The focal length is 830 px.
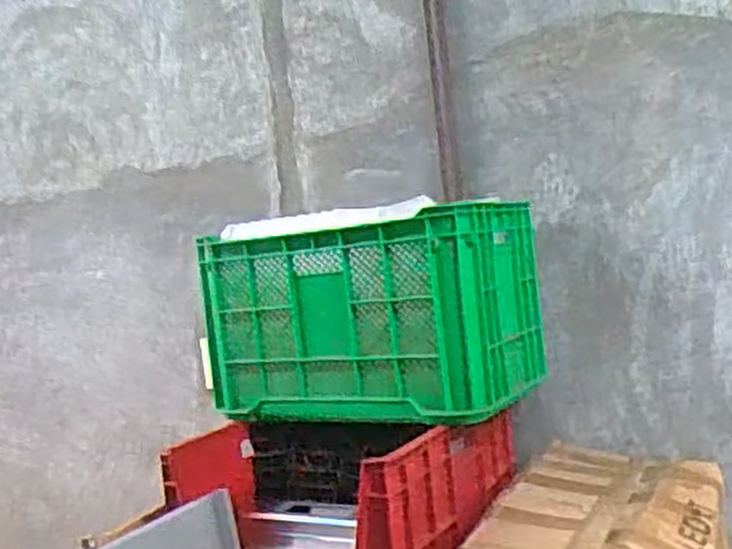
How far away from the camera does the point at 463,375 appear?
1.226 m

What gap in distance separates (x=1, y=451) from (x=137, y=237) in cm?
80.0

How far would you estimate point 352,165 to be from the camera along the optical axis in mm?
1755

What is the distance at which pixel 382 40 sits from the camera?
5.785 feet

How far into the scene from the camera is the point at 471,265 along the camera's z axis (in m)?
1.245

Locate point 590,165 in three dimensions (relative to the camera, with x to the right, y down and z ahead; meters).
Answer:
(0.408, -0.198, 1.533)

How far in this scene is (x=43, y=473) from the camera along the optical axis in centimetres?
229.8

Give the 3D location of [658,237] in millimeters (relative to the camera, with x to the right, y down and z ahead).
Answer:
(514, -65, 1490)

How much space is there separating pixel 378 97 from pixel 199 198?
0.515 meters

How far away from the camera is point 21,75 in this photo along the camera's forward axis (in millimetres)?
2259

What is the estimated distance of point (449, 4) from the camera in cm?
163.5

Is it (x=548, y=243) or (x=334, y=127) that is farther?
(x=334, y=127)

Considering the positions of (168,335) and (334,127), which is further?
(168,335)

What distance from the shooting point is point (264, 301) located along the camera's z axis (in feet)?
4.583

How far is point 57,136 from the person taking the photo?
7.234 ft

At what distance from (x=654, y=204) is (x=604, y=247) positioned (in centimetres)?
11.3

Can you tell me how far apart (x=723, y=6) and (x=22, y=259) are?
5.972ft

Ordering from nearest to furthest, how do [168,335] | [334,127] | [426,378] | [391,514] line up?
1. [391,514]
2. [426,378]
3. [334,127]
4. [168,335]

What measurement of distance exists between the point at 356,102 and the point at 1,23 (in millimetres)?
1171

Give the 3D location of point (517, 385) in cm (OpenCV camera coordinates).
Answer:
(24.6, 18.1, 136.9)

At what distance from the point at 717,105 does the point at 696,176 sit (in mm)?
124

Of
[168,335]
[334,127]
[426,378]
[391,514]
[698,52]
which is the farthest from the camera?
[168,335]

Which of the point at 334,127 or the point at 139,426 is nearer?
the point at 334,127
